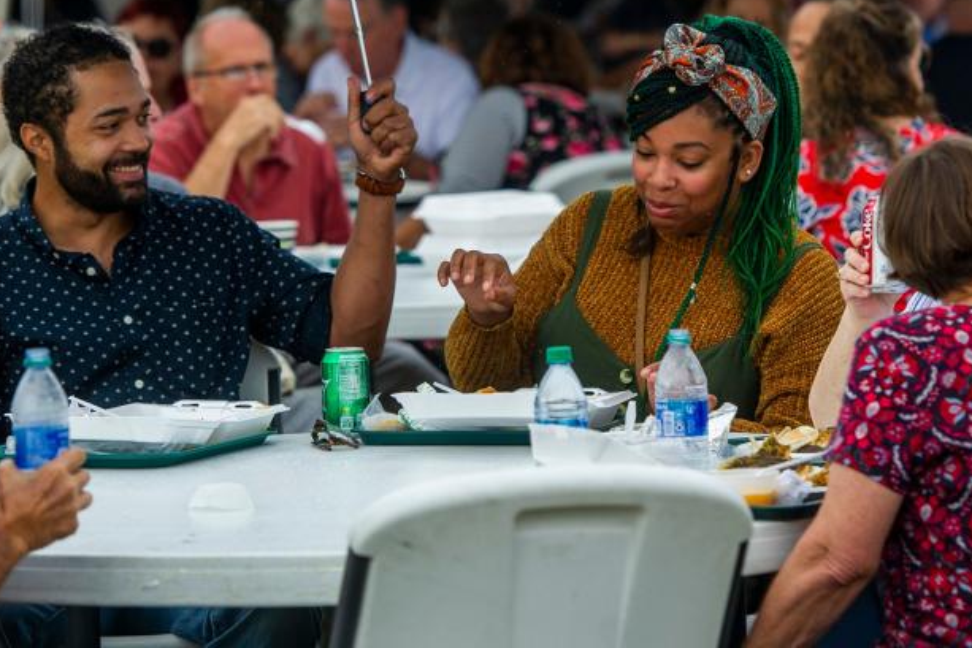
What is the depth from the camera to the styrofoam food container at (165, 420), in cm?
674.1
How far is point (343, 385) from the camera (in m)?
7.074
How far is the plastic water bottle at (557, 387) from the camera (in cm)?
644.2
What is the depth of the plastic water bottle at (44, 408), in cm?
586.3
